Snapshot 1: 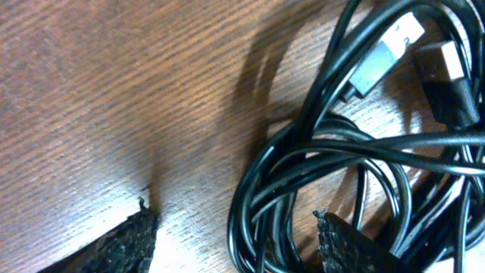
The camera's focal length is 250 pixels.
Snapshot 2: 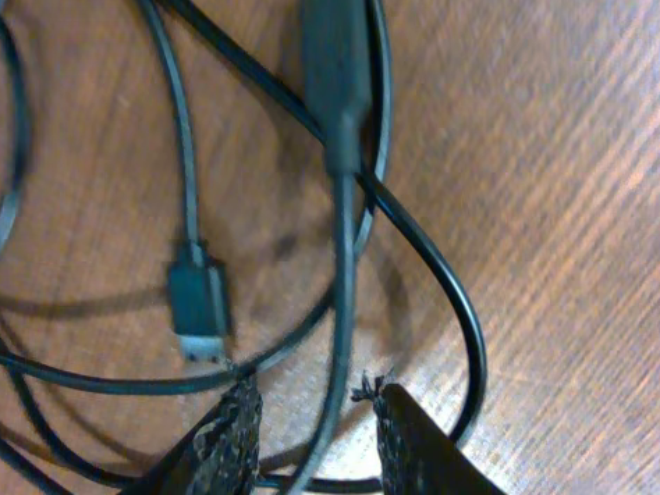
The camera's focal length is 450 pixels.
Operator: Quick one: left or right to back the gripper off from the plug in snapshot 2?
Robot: right
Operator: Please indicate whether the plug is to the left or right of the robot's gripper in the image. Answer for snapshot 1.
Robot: right
